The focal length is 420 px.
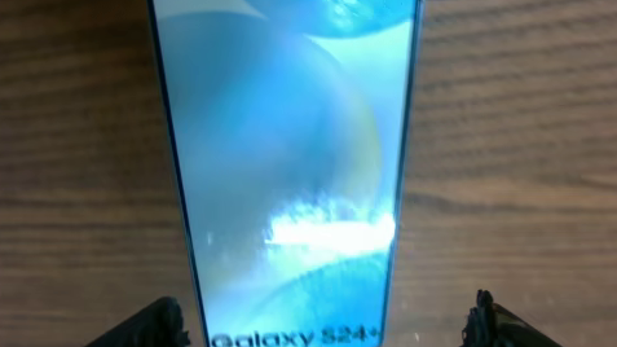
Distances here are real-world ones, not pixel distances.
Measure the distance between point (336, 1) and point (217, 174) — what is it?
0.064 m

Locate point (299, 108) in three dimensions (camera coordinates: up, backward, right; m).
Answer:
(0.020, -0.129, -0.003)

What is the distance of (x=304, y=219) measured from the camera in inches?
5.84

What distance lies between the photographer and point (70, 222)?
0.153 metres

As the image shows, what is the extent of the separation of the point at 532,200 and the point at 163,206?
141mm

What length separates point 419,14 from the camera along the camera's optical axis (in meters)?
0.118

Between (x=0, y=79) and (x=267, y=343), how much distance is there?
0.132 meters

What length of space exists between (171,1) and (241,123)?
3.8 centimetres

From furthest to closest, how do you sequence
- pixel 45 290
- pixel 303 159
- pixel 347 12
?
pixel 45 290, pixel 303 159, pixel 347 12

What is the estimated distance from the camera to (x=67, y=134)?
138 millimetres

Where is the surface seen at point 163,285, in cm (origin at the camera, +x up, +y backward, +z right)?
(-4.4, -16.9, -5.7)

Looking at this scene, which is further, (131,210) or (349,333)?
(349,333)

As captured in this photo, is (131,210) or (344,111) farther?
(131,210)

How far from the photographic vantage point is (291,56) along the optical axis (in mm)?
121

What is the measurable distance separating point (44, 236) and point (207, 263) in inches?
2.30

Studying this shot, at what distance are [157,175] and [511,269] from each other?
150 millimetres

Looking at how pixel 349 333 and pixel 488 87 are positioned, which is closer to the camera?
pixel 488 87

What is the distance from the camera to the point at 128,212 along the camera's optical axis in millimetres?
152

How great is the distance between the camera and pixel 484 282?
18.1cm

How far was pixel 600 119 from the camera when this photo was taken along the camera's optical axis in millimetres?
148

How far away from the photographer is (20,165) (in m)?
0.141

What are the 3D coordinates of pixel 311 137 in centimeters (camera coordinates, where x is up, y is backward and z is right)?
(1.1, -13.3, 0.1)

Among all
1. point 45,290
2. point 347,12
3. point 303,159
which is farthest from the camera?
point 45,290
